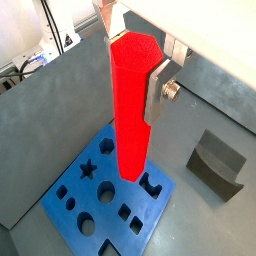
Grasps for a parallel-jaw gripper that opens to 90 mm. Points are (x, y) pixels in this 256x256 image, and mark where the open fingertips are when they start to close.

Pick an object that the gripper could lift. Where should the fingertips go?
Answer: [[211, 164], [213, 194]]

